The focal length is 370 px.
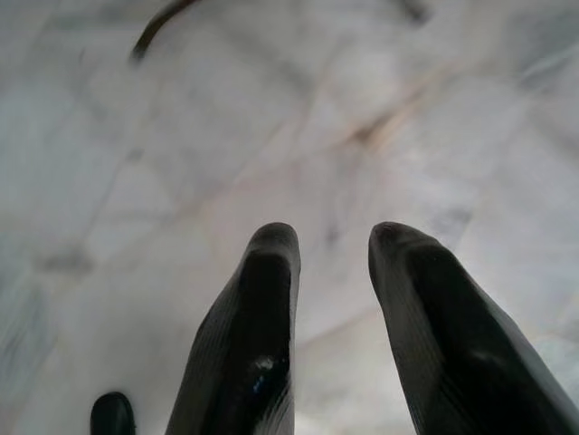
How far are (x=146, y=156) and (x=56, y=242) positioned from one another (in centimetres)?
26.0

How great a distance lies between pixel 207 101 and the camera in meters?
0.812

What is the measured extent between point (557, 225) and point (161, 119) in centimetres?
88.7

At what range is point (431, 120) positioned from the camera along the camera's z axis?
0.794 metres

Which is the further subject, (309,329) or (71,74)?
(71,74)

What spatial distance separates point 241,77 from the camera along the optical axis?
821 millimetres

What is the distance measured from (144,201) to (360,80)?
54.2 centimetres

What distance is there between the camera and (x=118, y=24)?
2.801 feet

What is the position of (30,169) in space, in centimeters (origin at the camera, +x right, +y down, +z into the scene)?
(-57.2, -9.7, 79.6)

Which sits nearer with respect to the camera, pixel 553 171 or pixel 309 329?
pixel 309 329

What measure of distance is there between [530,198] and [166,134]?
802 millimetres

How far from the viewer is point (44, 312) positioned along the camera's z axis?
2.314ft

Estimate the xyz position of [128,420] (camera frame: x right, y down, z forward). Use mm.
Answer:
(-277, 352, 618)

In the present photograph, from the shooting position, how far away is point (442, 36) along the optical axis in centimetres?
83.7

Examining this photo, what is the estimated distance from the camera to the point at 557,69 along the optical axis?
825 mm

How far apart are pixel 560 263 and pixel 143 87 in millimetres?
976

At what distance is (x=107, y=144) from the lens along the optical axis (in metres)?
0.800

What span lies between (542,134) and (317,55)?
52.9 cm

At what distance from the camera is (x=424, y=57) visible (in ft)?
2.706

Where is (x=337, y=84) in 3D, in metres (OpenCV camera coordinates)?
(0.106, -0.287, 0.809)
